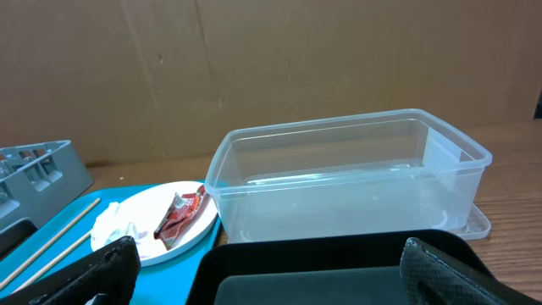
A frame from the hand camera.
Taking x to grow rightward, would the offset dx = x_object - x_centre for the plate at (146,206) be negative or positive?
Negative.

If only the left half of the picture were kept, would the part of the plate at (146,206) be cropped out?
No.

